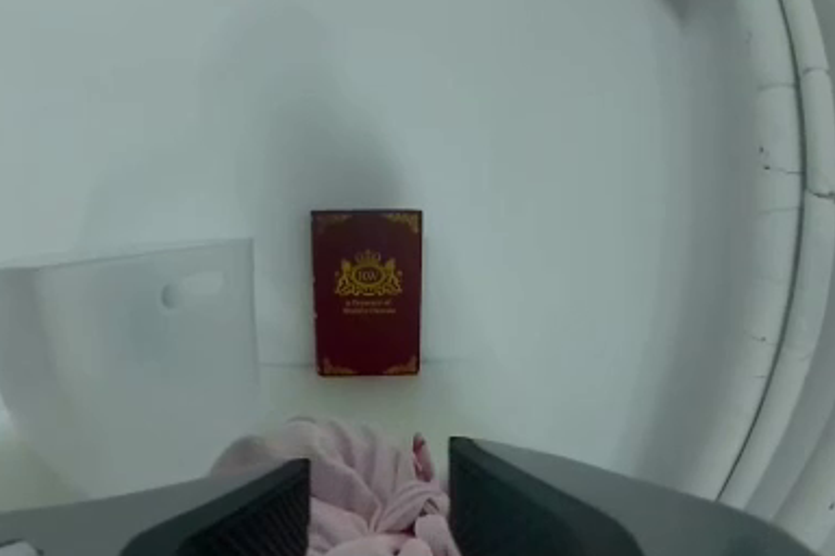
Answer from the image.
Operator: Tell me how wide the dark red book is. Answer in centimetres. Reply in plain English.
Robot: The physical width of the dark red book comes out to 16.9 centimetres.
Operator: What size is the dark red book along its longest edge (centimetres)? Reply in plain English.
Robot: Tip to tip, the dark red book measures about 26.6 centimetres.
